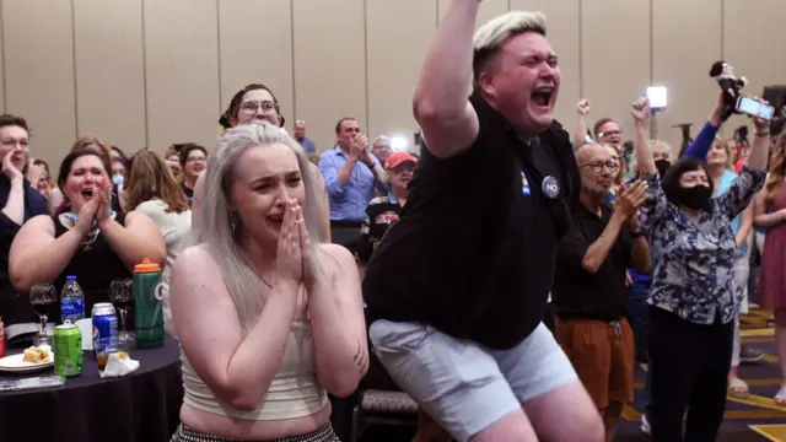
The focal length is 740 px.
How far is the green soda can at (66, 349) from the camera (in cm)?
208.8
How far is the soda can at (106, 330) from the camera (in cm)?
225.2
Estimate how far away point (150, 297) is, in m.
2.47
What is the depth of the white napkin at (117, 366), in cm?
210.5
